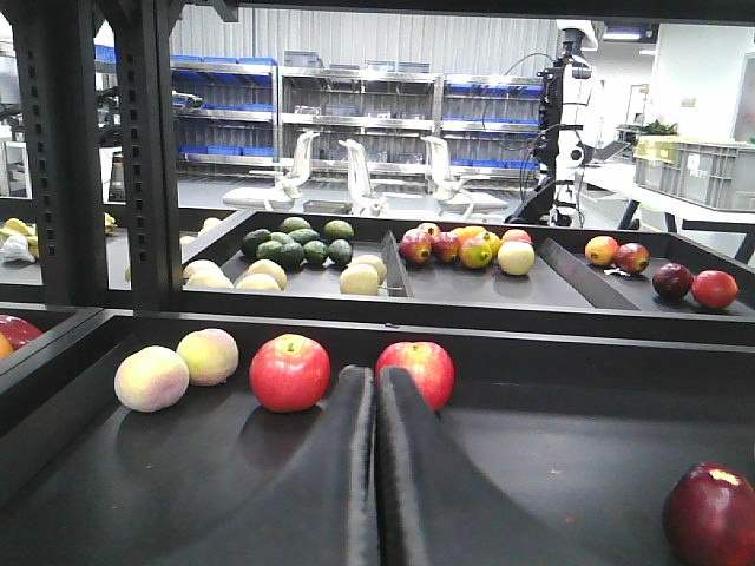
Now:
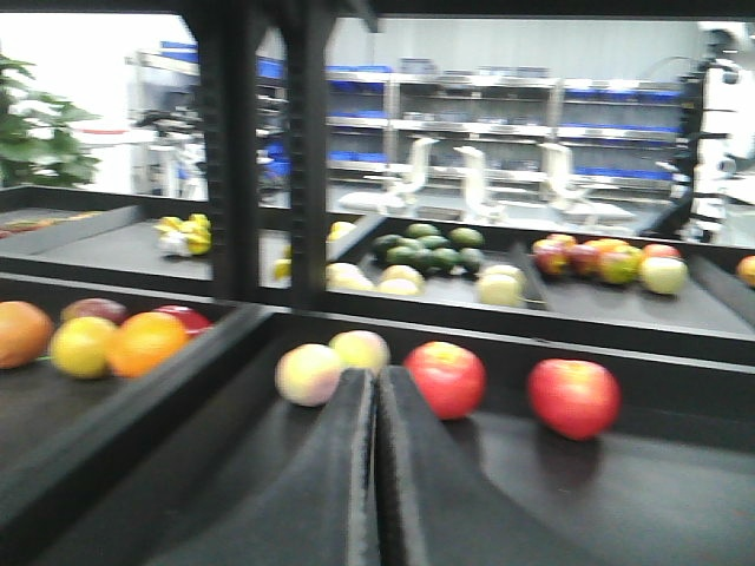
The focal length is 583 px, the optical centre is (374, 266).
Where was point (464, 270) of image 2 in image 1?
[331, 262]
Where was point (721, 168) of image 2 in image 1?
[573, 156]
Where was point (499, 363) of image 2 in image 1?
[352, 351]
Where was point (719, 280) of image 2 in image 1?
[564, 259]
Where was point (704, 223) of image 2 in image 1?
[561, 208]
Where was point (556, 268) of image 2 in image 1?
[420, 255]
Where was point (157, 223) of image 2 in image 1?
[3, 226]
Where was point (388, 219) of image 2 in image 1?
[259, 214]
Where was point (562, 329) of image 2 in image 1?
[414, 314]
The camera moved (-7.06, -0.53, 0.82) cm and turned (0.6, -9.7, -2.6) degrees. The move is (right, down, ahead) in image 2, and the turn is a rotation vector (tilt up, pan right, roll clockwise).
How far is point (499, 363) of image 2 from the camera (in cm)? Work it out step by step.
In image 1: (352, 351)
Lens distortion: small
Corrected for the turn = (352, 351) rotated by (-0.6, 9.7, 2.6) degrees = (447, 359)
Disparity in x = 447 - 499 = -52 px
Pixels from centre = 447 - 374 = 73 px
Depth = (focal length · move right - pixels from centre · move ahead) / disparity = (583 · (-7.06) - 73 · 0.82) / (-52) = (-4115.98 - 59.86) / (-52) = -4175.84 / (-52) = 80.3 cm
